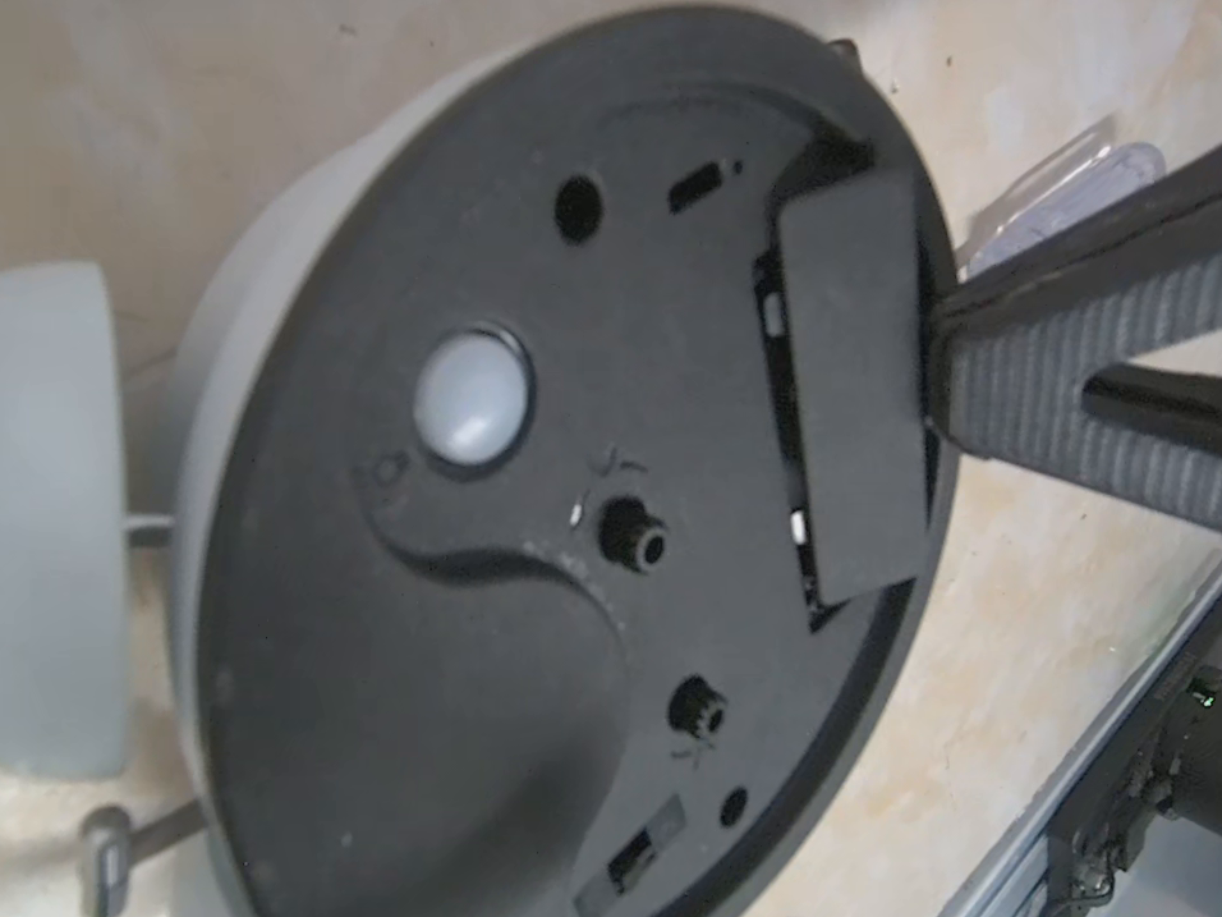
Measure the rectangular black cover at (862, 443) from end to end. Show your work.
Physical size ≈ 5.2 cm
Edges: (843, 178), (874, 591)
Apparent size = sqrt((874 - 843)^2 + (591 - 178)^2) = 414 px
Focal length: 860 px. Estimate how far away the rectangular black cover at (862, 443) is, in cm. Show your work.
Distance from the camera = focal length * physical size / apparent size = 860 * 5.2 / 414 = 10.8 cm
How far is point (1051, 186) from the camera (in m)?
0.227
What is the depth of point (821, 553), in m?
0.107
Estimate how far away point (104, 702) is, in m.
0.069
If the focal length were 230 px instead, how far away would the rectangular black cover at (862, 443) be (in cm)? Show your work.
Distance from the camera = focal length * physical size / apparent size = 230 * 5.2 / 414 = 2.9 cm
